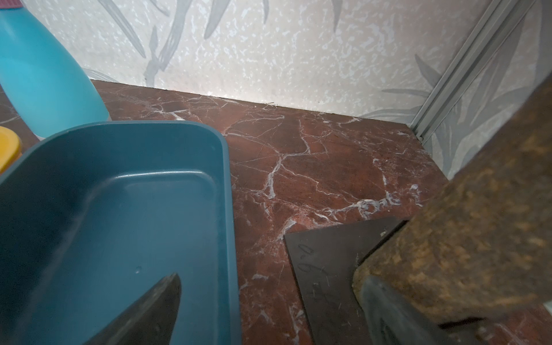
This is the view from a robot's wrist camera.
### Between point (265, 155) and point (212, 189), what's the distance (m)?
0.098 m

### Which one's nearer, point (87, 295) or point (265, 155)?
point (87, 295)

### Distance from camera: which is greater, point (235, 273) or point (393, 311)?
point (235, 273)

